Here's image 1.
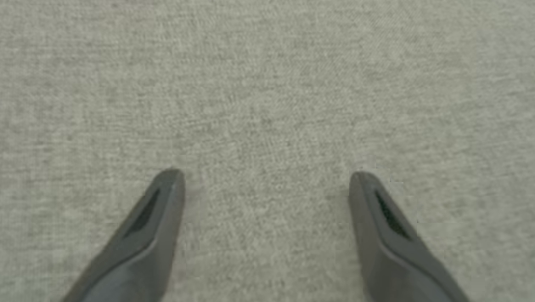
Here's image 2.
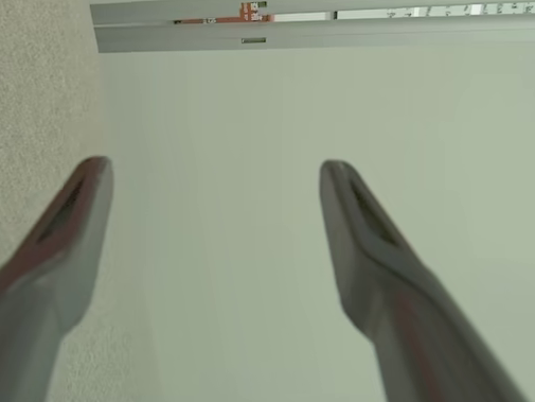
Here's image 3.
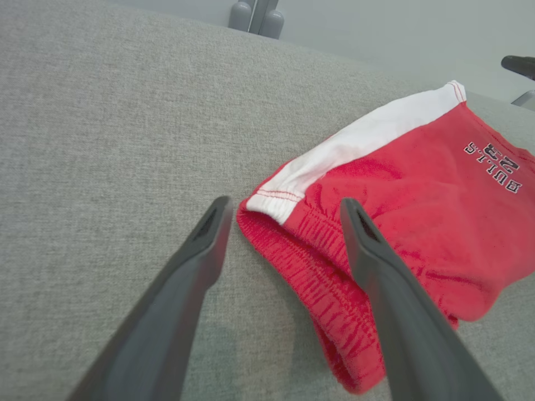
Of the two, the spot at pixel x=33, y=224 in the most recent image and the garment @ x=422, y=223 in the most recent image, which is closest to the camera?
the spot at pixel x=33, y=224 in the most recent image
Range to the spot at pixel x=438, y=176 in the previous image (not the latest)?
0.865 m
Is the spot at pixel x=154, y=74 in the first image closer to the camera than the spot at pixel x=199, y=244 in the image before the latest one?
yes
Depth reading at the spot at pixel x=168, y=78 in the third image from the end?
0.115 m
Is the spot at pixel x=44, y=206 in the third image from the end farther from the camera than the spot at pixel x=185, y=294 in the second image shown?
no
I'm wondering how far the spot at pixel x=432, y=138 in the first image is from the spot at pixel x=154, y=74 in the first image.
0.079 m
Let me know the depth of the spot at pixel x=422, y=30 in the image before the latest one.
0.722 m
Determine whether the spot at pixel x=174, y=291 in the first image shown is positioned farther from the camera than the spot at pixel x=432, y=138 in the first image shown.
no
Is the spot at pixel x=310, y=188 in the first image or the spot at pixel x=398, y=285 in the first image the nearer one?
the spot at pixel x=398, y=285 in the first image
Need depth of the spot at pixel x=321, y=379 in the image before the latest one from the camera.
1.189 m
